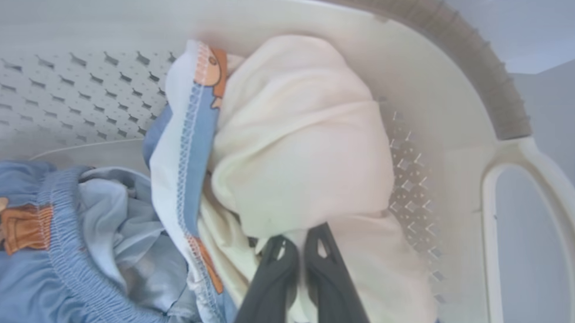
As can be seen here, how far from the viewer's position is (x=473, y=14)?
0.15m

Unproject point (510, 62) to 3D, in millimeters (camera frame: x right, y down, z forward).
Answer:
(183, -82, 226)

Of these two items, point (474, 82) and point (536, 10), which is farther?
point (536, 10)

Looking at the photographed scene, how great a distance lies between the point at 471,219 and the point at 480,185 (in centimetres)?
1.7

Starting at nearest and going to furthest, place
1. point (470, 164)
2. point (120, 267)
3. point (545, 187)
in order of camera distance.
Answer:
point (545, 187)
point (470, 164)
point (120, 267)

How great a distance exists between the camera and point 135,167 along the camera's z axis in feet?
0.63

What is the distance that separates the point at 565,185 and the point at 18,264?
0.730 ft

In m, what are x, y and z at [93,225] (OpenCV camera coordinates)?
(-0.095, 0.032, 0.147)

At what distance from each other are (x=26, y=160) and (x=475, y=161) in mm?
228

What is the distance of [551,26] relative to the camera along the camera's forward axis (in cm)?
17.0

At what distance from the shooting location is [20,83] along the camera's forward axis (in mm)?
130

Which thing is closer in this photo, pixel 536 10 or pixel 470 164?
pixel 470 164

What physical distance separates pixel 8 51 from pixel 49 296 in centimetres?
10.5

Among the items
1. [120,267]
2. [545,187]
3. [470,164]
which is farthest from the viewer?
[120,267]

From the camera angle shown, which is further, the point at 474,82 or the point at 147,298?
the point at 147,298

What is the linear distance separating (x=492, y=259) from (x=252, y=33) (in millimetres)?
140

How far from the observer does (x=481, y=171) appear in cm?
11.9

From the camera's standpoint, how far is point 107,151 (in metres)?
0.19

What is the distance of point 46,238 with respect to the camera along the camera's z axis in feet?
0.45

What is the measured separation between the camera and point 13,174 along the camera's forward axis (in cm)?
15.2

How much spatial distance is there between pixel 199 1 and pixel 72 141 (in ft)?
0.43

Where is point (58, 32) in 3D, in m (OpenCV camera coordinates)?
(-0.082, -0.046, 0.108)

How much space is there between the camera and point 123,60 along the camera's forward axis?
0.422ft
